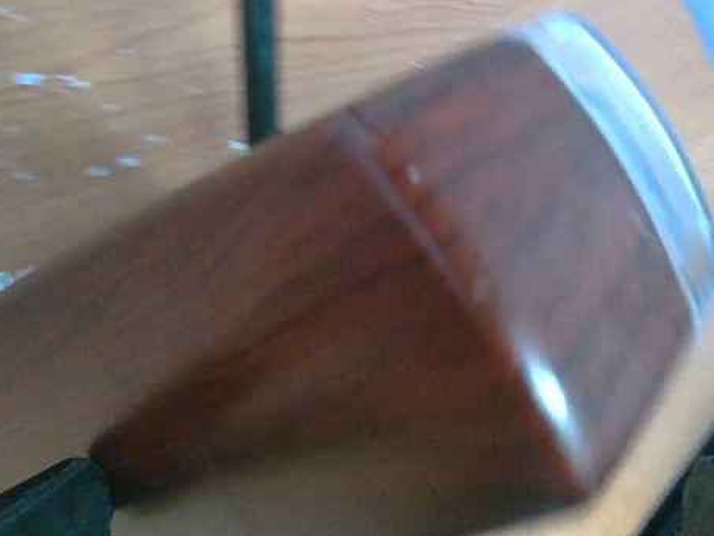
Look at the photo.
Is point 69,201 in front of point 190,446, as seen from the camera?
(1) No
(2) Yes
(1)
Is point 558,14 in front of point 197,74, as seen from the camera?
(1) Yes
(2) No
(2)
Is point 705,323 in front of point 17,89, as seen from the camera?
(1) No
(2) Yes
(1)
